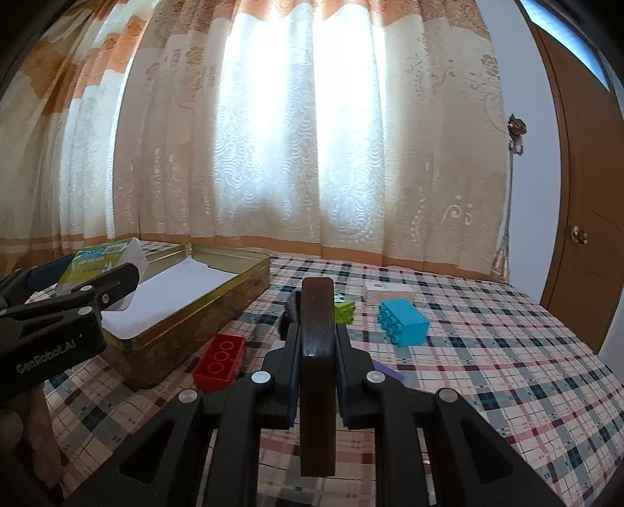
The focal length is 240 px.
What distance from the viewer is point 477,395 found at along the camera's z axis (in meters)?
0.172

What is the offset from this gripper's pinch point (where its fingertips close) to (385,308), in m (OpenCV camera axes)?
(0.090, 0.015, 0.165)

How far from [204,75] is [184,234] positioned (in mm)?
469

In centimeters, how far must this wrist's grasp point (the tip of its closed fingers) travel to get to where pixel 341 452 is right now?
9.3

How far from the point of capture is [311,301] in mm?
115

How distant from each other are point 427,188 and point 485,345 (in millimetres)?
365

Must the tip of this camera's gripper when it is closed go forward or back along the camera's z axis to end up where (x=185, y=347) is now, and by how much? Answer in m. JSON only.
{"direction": "forward", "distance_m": 0.075}

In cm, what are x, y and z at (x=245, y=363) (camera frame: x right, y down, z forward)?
(-6.7, 9.2, 21.3)

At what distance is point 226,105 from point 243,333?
541mm

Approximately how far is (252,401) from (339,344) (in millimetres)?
44

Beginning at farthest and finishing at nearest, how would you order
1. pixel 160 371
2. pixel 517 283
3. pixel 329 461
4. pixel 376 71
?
1. pixel 517 283
2. pixel 376 71
3. pixel 160 371
4. pixel 329 461

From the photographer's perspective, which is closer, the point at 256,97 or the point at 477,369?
the point at 477,369

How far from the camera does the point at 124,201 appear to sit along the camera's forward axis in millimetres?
582

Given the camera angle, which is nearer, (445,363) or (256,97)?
(445,363)

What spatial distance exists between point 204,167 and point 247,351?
1.648 ft

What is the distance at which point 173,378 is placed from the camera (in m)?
0.176

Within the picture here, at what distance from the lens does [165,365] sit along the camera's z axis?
17.6 cm

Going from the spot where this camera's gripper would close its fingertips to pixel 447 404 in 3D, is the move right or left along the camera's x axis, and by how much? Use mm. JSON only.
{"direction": "right", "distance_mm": 38}

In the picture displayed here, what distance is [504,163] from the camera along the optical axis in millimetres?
412

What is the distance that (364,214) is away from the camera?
1.725 feet

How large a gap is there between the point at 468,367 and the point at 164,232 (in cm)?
79.7

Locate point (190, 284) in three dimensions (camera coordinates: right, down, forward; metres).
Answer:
(-0.208, 0.027, 0.361)

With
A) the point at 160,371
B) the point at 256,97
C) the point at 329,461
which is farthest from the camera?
the point at 256,97

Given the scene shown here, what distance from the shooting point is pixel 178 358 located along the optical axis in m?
0.192

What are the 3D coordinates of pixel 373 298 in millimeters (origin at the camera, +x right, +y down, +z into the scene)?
(89, 46, 356)

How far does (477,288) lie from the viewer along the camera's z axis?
46.3cm

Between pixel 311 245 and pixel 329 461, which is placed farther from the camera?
pixel 311 245
